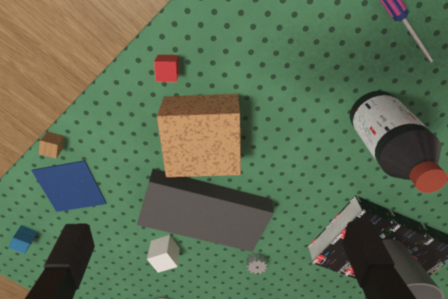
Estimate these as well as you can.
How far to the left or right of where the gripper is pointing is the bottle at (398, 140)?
7.7 inches to the right
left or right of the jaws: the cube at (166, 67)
left
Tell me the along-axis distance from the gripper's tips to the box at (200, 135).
10.2 inches
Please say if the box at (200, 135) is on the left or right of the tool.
left
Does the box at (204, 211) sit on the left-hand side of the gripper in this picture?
yes
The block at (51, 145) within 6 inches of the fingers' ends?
no
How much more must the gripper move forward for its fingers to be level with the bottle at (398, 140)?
8.2 inches
